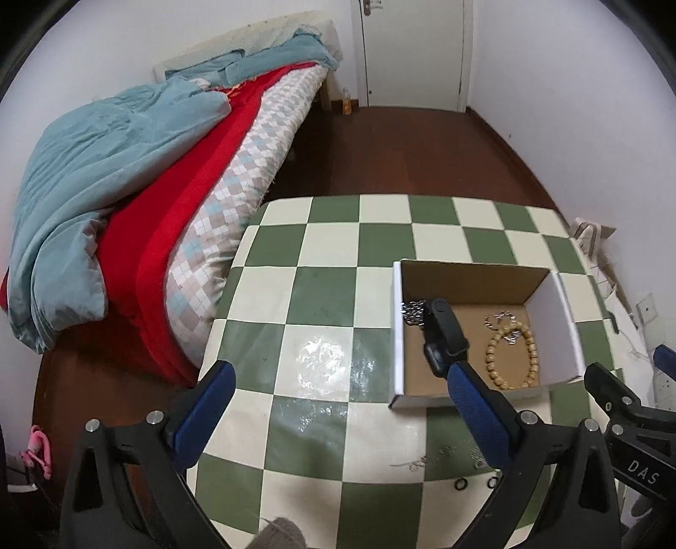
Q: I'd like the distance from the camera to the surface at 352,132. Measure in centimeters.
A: 143
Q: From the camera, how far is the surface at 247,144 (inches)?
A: 20
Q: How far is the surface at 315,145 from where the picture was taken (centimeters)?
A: 135
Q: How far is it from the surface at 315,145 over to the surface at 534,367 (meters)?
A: 1.50
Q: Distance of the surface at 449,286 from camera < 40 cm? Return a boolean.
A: true
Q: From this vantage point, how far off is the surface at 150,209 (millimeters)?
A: 349
